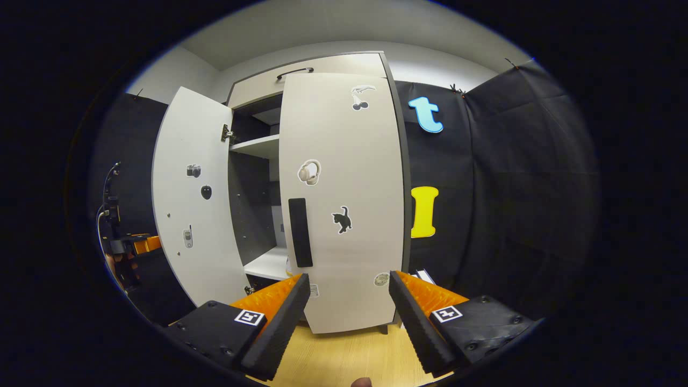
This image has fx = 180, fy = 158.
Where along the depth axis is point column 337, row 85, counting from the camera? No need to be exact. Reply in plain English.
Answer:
Close to 13 inches.
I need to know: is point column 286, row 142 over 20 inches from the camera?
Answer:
no
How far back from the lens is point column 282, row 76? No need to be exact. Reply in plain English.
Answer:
15 inches, roughly.
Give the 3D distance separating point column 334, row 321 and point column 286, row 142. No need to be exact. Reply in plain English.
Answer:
approx 22 inches
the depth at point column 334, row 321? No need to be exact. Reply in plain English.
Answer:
The camera is 15 inches from point column 334, row 321.
